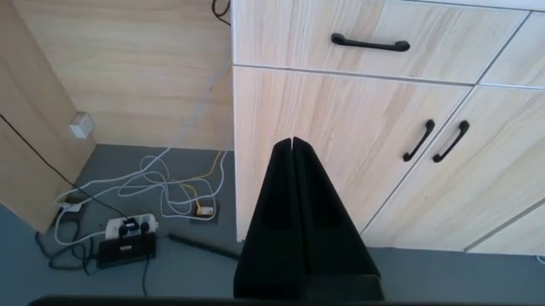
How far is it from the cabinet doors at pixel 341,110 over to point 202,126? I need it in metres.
The distance is about 0.826 metres.
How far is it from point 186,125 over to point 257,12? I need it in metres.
The distance is about 0.904 metres.
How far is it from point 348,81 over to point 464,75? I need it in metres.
The distance is about 0.194 metres.
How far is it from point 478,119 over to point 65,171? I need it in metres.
The distance is about 1.368 metres.
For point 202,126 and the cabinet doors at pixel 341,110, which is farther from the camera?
My answer is point 202,126.
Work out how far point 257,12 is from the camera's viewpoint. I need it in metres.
Its depth is about 0.411 metres.
